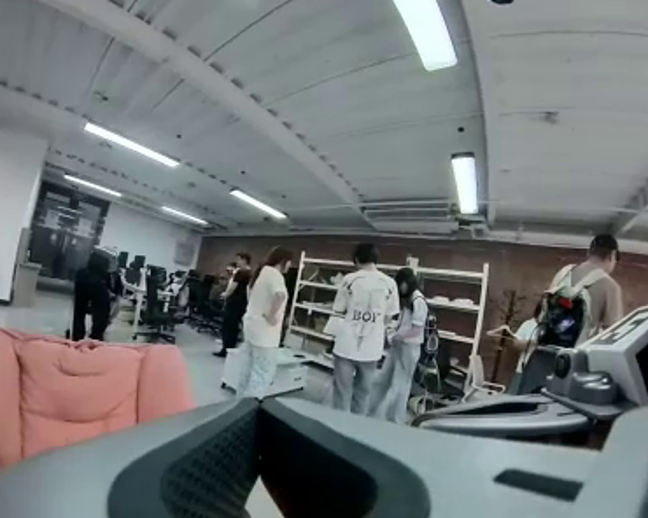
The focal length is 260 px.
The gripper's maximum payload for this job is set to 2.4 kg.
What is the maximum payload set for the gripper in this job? The maximum payload set for the gripper is 2.4 kg.
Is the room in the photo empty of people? No, several people are standing in the room.
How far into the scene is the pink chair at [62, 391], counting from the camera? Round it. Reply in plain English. Depth: 0.4m.
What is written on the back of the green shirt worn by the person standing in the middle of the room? The shirt worn by the person in the middle is white rather than green, and the large lettering on its back appears to read "BOY" or "BOF".
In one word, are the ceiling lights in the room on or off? On
